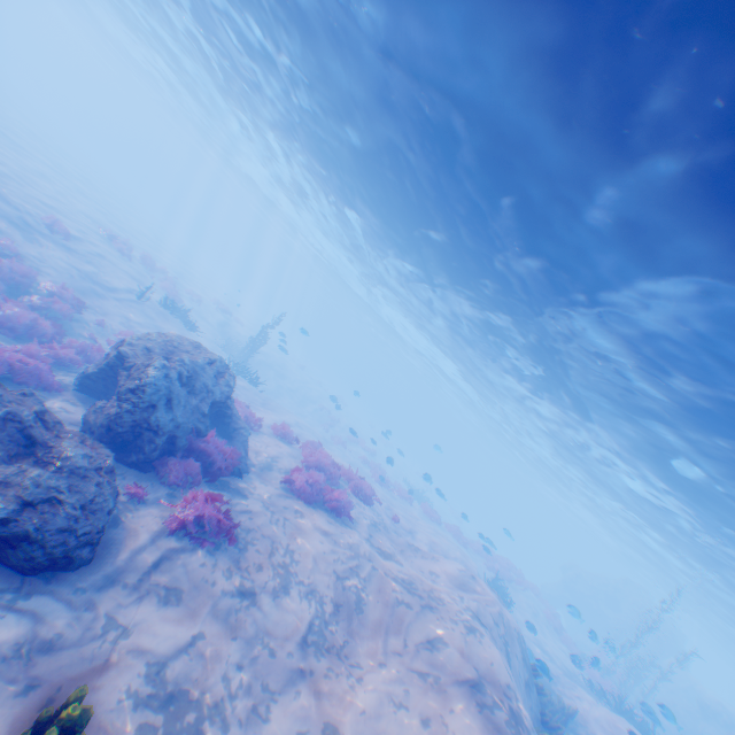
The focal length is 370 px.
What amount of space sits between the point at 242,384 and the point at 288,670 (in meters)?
17.8

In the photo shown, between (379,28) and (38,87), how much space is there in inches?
4120

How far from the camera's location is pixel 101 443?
7.14 m

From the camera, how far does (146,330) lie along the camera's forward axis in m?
18.5

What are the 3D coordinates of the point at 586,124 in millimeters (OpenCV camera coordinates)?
(4739, -5262, 7961)

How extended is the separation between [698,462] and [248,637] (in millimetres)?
18447

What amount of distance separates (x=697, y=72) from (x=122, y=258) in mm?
26412

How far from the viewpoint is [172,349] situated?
10.6 metres

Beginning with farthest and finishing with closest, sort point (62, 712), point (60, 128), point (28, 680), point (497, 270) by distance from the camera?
point (60, 128) → point (497, 270) → point (28, 680) → point (62, 712)

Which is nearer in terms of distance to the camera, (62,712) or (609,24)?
(62,712)

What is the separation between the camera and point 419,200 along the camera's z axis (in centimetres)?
1642

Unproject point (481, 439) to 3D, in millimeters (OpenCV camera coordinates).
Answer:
(23864, 14990, 76750)

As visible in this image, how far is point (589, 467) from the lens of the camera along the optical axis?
2939 centimetres

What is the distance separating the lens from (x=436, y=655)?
766 cm

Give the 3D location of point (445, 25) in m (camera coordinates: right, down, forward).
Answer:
(1.84, -8.11, 8.72)

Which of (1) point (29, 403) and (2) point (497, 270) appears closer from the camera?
(1) point (29, 403)

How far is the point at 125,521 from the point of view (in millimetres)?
6555

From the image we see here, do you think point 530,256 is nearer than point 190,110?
Yes

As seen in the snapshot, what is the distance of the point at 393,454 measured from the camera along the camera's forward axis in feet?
174

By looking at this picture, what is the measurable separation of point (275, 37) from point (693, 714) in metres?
50.4

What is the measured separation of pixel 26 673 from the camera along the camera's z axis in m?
4.19

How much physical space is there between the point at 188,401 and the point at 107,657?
17.6 ft

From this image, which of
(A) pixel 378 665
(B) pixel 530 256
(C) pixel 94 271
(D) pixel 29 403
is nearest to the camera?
(D) pixel 29 403
